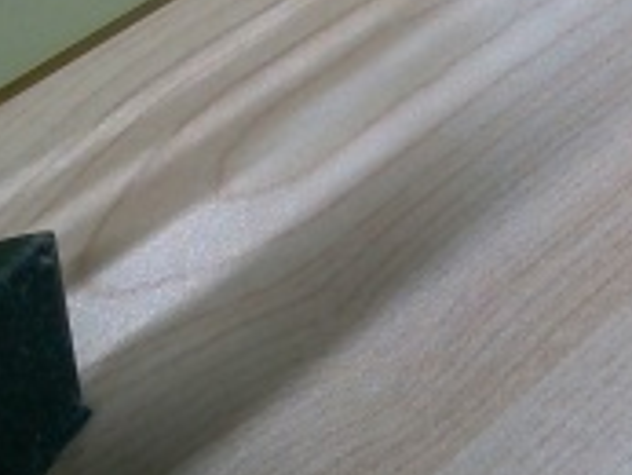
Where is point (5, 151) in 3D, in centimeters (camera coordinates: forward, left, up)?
(11.7, 4.3, 1.2)

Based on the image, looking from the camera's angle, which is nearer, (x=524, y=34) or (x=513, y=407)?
(x=513, y=407)

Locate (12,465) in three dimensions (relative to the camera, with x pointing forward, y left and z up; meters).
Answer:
(0.077, 0.028, -0.021)

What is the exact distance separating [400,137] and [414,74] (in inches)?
0.44

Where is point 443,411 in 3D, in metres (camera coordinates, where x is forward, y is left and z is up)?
(0.094, -0.016, -0.021)

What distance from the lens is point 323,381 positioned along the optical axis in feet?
0.319

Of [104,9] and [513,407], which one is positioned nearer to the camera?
[513,407]

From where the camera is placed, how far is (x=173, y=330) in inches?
4.02

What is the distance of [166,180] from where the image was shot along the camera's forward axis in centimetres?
11.2

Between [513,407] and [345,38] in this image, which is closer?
[513,407]

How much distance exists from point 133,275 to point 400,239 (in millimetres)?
35

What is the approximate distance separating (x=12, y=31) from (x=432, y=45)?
0.058 m

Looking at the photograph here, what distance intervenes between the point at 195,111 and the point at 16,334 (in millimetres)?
49

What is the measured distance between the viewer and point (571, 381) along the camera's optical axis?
0.094 meters

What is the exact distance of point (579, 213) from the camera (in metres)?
0.105

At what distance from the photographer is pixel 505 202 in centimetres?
10.6

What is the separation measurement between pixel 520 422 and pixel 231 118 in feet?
0.191

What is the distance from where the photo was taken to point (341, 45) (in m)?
0.120

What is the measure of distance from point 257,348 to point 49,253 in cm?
2.9

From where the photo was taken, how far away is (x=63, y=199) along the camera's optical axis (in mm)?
112

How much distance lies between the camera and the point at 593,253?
102 millimetres
